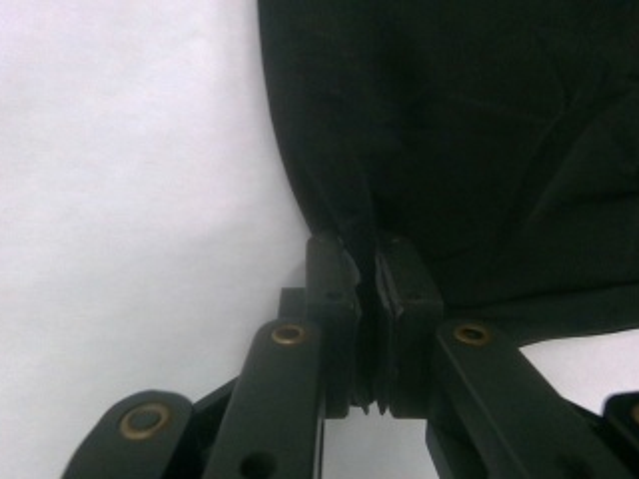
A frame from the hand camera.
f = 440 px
The black cloth @ 532,150 is at a depth of 12.2 centimeters.
The depth gap between the point at 334,358 and the farther point at 10,224 is 2.1 centimeters.
The point at 324,164 has a depth from the camera of 10.1 centimeters.
